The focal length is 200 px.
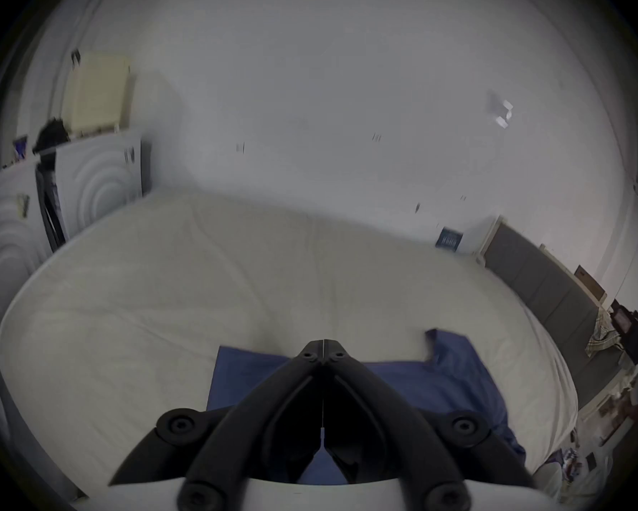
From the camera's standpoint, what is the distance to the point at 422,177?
0.958 m

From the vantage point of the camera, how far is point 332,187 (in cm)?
99.2

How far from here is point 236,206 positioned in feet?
2.675

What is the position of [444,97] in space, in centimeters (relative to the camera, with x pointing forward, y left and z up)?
(70.9, -64.9, 81.1)

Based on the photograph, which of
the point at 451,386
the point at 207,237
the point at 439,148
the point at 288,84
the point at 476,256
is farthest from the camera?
the point at 476,256

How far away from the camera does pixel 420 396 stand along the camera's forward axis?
1.053 feet

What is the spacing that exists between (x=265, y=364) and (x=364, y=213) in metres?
0.929

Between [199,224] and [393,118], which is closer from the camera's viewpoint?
[199,224]

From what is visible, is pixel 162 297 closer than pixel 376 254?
Yes

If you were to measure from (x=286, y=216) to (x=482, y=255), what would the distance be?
46.33 inches

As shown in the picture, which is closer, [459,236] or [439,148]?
[439,148]

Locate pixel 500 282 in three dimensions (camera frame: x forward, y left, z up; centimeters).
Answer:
(82.2, -99.1, -15.4)

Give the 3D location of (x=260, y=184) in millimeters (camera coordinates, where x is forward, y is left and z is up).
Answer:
(974, 300, 362)

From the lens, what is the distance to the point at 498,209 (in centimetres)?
104.3

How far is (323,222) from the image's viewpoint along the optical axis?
90.4 cm

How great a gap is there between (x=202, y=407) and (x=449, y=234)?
4.659 feet

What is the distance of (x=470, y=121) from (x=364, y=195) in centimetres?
77.9

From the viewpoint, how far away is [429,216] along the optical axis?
3.553 ft

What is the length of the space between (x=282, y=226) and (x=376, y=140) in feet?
2.028

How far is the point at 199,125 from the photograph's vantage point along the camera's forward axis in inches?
30.86

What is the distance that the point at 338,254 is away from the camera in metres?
0.690

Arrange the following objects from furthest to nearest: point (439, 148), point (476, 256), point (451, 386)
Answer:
1. point (476, 256)
2. point (439, 148)
3. point (451, 386)

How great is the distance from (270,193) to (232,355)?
2.804ft
